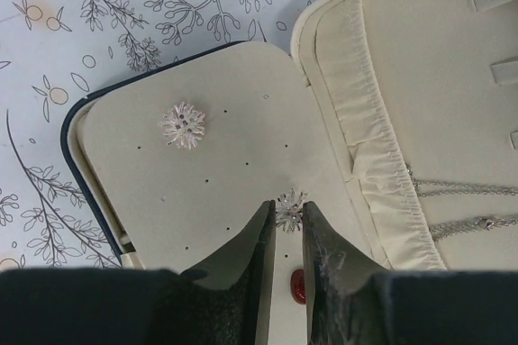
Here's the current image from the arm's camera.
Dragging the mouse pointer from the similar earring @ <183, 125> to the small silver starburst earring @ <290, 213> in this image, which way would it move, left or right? Right
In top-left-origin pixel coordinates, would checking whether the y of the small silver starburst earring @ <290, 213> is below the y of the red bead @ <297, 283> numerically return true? Yes
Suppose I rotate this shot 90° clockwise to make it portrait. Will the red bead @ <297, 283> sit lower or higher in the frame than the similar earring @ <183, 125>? Lower
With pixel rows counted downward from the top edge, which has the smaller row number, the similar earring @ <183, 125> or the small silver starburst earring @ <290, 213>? The similar earring
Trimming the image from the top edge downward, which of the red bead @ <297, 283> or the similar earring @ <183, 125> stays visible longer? The red bead
